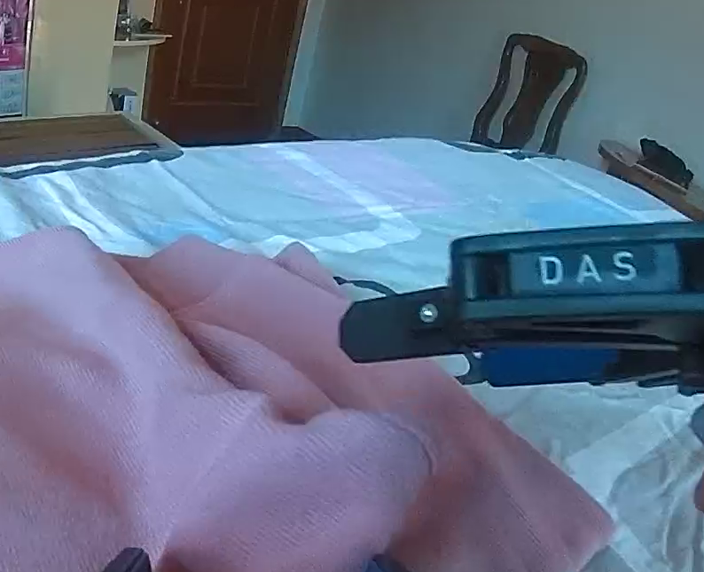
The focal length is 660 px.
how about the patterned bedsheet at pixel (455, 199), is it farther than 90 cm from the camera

no

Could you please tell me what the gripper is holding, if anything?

Nothing that can be seen

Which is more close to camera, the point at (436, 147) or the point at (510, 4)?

the point at (436, 147)

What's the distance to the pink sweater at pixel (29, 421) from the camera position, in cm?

roughly 18 cm

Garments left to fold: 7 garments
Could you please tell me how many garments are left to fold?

7 garments

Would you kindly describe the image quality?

Slightly soft and grainy

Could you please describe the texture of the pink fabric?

Fine ribbed lines

